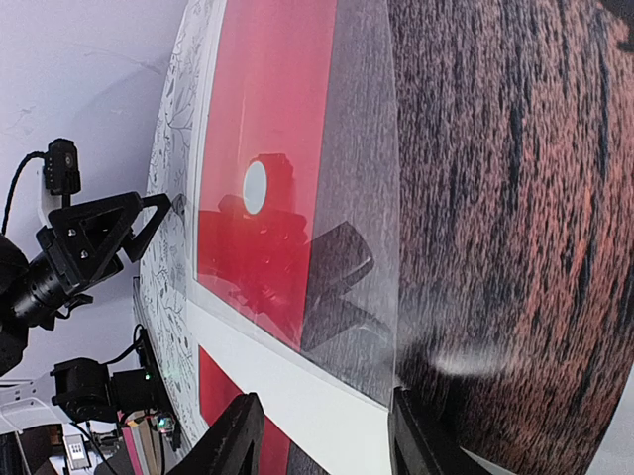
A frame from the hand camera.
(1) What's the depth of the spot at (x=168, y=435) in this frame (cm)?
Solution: I'd estimate 37 centimetres.
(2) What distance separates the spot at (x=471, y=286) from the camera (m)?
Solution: I'd say 0.08 metres.
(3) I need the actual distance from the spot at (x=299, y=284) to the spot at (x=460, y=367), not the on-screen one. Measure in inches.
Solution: My estimate is 3 inches.
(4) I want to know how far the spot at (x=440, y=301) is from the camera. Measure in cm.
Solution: Estimated at 9 centimetres.
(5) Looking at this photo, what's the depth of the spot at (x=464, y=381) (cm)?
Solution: It's roughly 8 centimetres from the lens.
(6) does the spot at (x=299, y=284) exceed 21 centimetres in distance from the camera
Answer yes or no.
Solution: no
